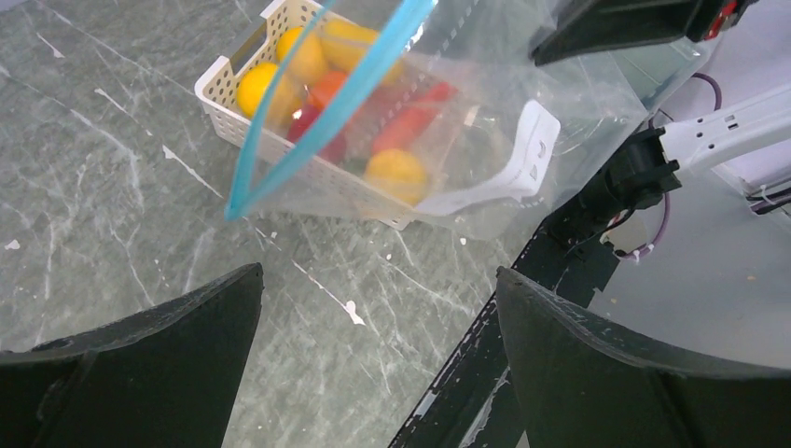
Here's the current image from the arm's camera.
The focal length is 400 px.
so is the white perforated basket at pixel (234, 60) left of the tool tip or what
yes
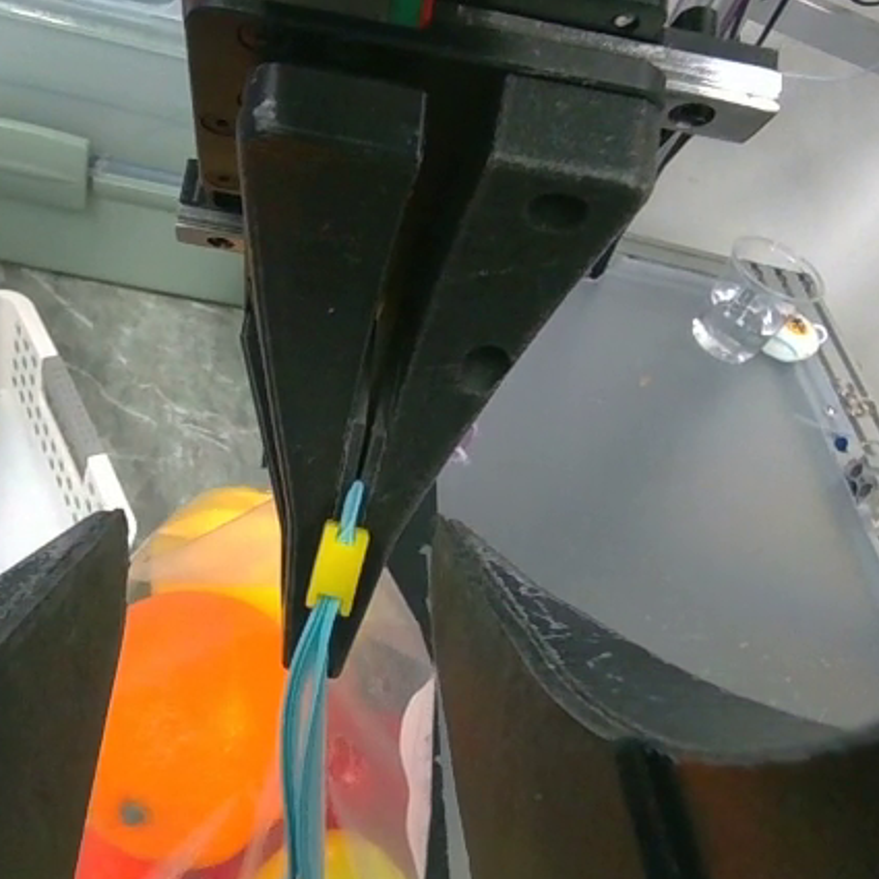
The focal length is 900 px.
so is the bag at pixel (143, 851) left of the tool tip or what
yes
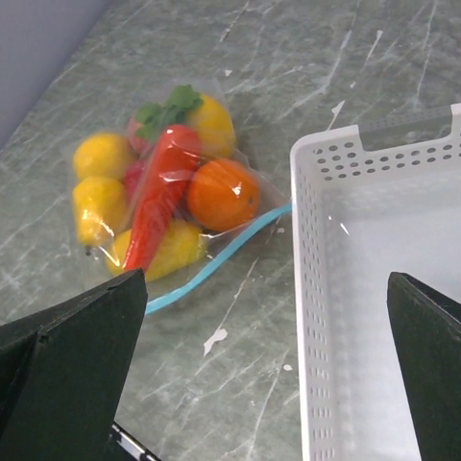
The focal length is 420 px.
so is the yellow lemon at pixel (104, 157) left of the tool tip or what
yes
